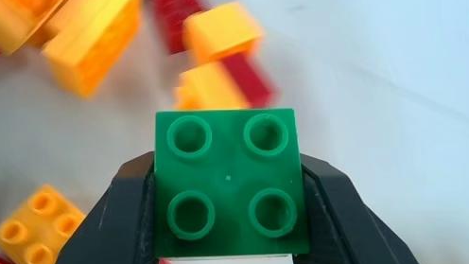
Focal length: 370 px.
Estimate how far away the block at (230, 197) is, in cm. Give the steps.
Real span: about 3.3 cm
Edges: (227, 110), (232, 255)
Apparent span = sqrt((232 - 227)^2 + (255 - 110)^2) = 145 px
Depth = focal length * real span / apparent span = 370 * 3.3 / 145 = 8.4 cm
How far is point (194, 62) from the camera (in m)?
0.217
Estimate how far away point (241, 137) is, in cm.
8.6
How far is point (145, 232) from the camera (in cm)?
6.8
